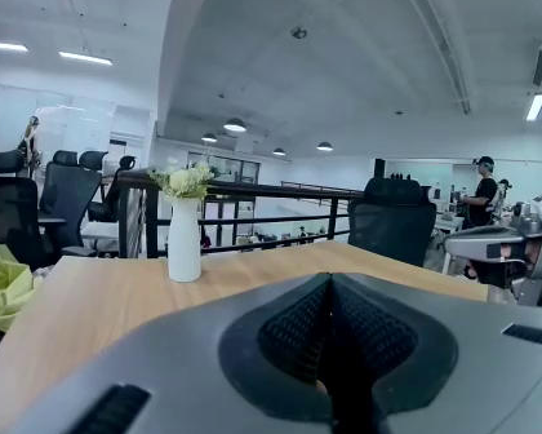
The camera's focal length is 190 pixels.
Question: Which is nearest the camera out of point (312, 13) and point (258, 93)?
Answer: Point (312, 13), by the look of it.

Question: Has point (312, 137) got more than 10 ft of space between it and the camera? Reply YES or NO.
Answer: YES

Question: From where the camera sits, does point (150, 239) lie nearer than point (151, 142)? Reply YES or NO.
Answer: YES

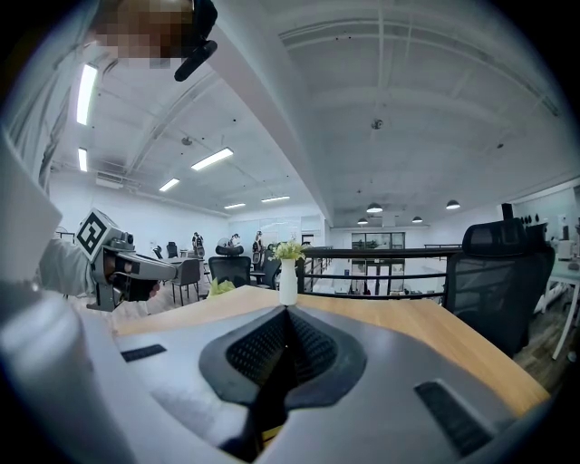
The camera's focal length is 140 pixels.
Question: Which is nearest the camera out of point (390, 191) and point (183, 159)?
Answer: Point (183, 159), by the look of it.

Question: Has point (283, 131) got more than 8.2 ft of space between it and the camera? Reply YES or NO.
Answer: NO

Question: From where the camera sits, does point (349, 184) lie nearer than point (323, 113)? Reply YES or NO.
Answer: NO

